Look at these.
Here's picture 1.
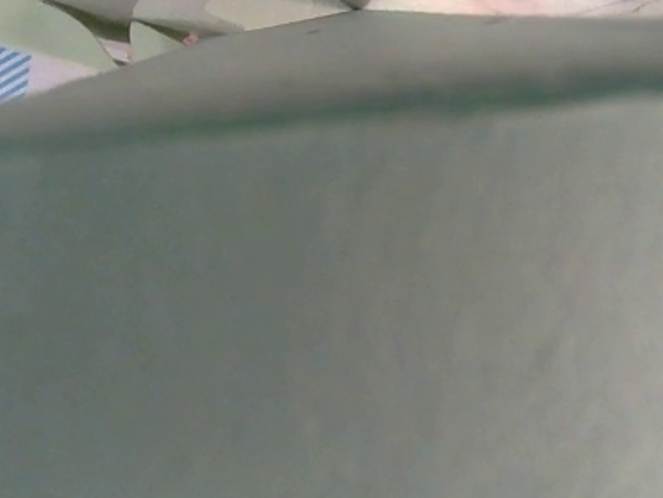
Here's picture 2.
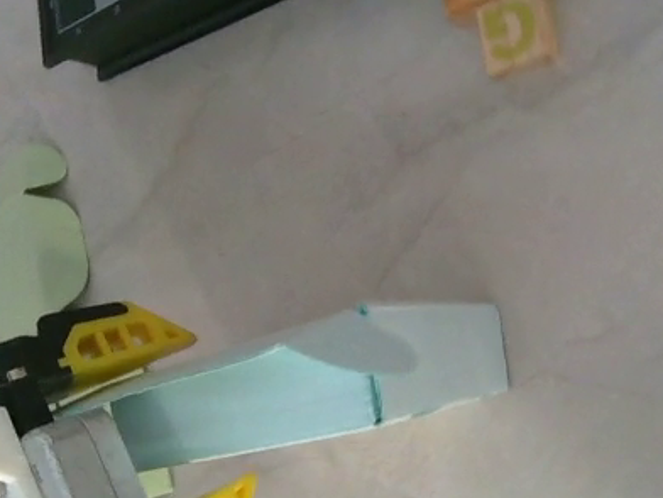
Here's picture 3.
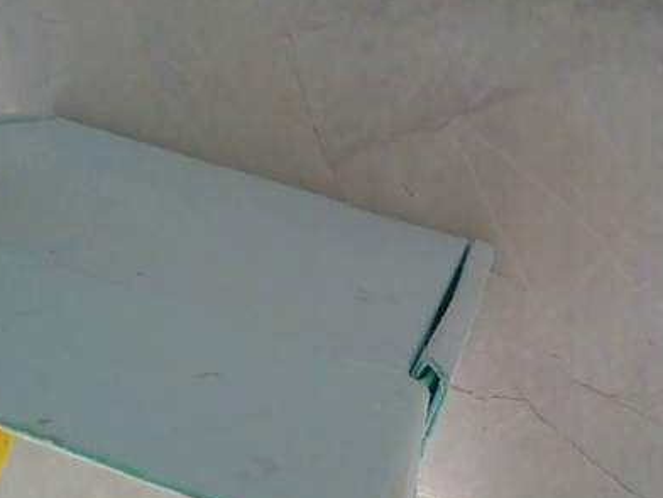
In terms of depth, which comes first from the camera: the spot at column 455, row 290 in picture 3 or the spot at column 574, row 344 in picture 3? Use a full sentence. From the camera's viewpoint, the closer of the spot at column 455, row 290 in picture 3 and the spot at column 574, row 344 in picture 3 is the spot at column 455, row 290 in picture 3.
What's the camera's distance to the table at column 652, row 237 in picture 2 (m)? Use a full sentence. The z-distance from the camera to the table at column 652, row 237 in picture 2 is 0.260 meters.
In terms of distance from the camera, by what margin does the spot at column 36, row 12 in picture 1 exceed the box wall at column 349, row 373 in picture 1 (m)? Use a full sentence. With the box wall at column 349, row 373 in picture 1 set to zero depth, the spot at column 36, row 12 in picture 1 sits at 0.258 meters.
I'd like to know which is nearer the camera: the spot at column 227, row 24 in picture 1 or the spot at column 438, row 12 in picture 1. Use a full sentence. Weighing the spot at column 227, row 24 in picture 1 against the spot at column 438, row 12 in picture 1 for camera distance, the nearer is the spot at column 438, row 12 in picture 1.
